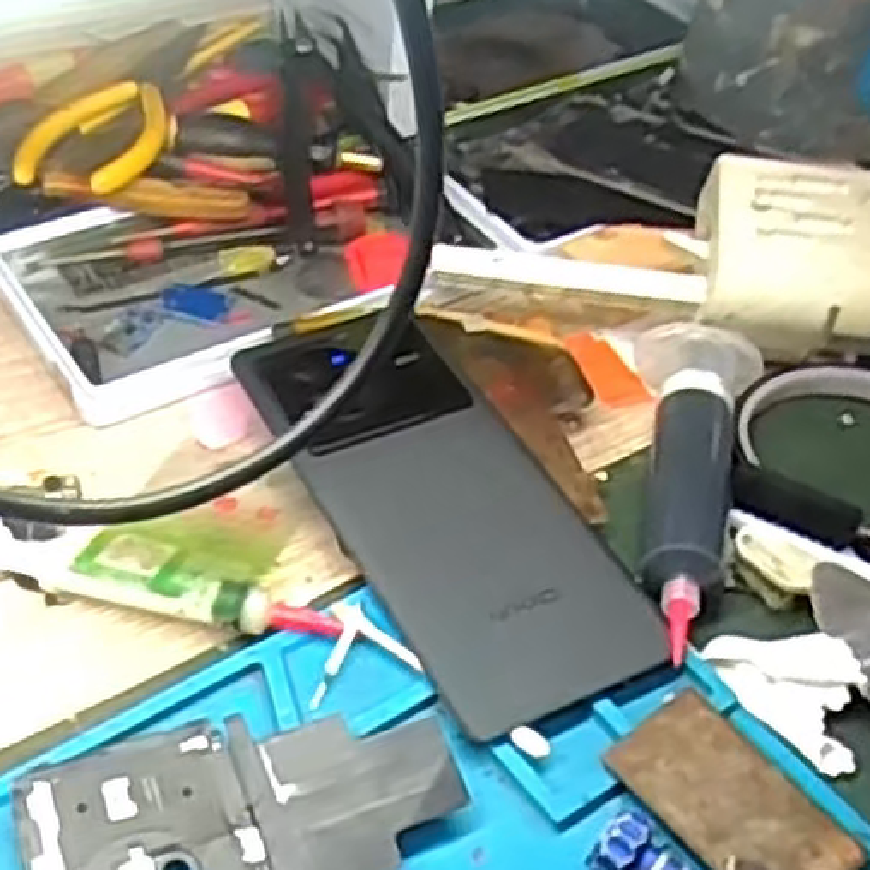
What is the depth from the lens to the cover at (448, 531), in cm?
38.5
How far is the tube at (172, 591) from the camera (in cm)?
35.5
